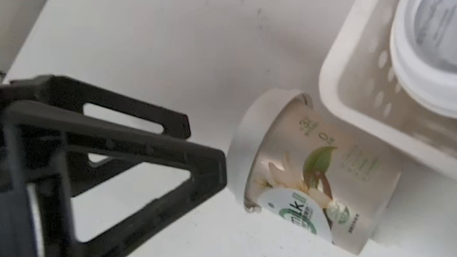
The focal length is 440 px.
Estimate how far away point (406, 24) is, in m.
0.192
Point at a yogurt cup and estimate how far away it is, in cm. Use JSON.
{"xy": [308, 169], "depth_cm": 20.8}
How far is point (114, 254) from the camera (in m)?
0.161
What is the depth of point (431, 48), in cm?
18.7
